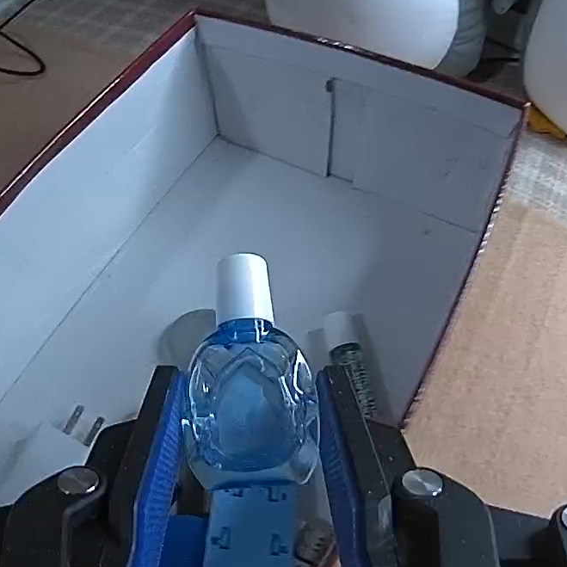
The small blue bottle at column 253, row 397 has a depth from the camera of 11.5 cm.
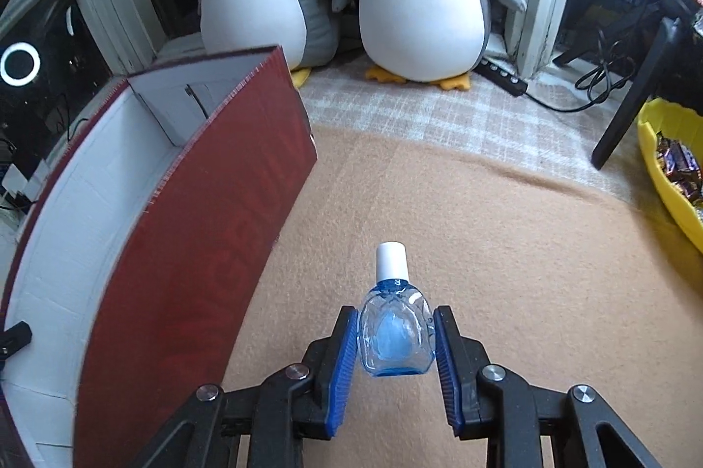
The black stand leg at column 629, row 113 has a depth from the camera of 18.1 cm.
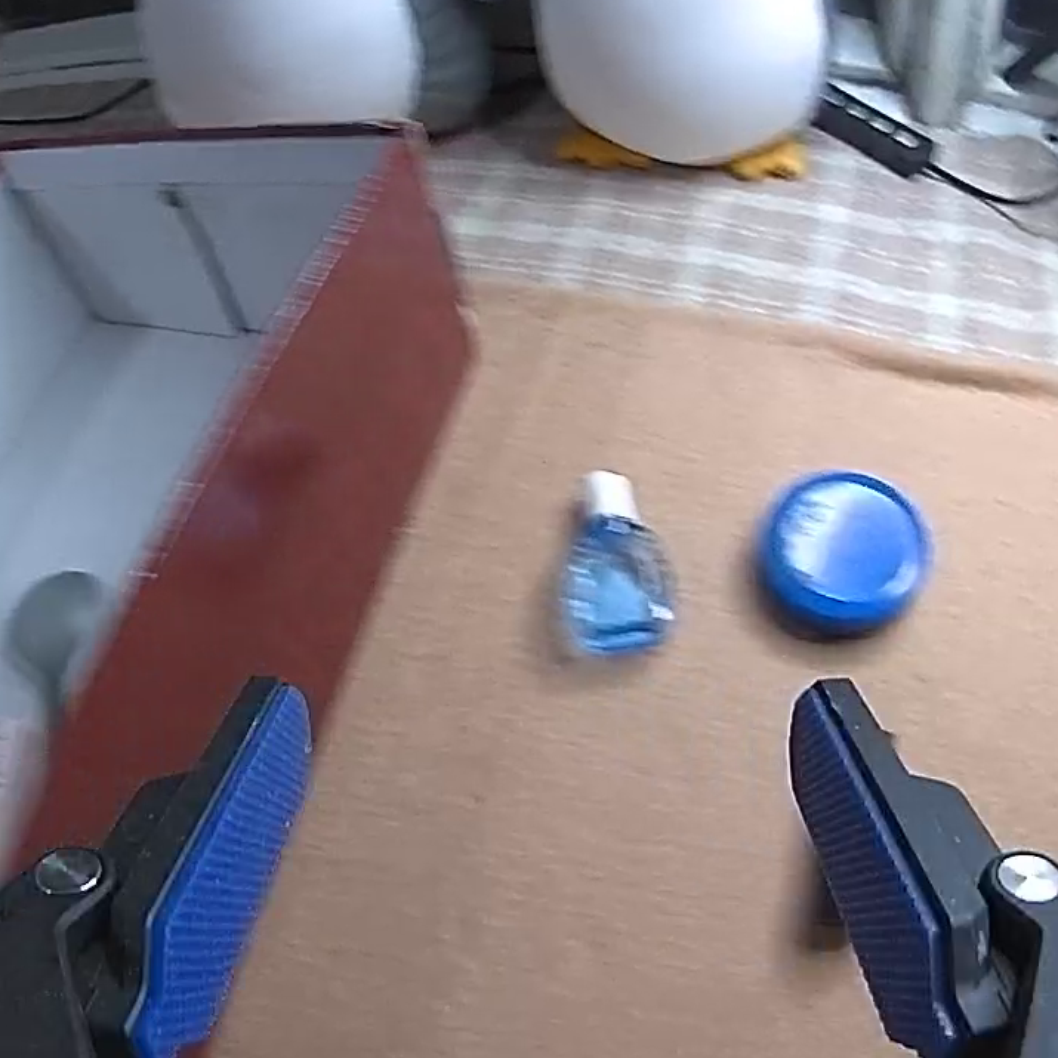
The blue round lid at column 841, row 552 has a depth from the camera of 25.2 cm.
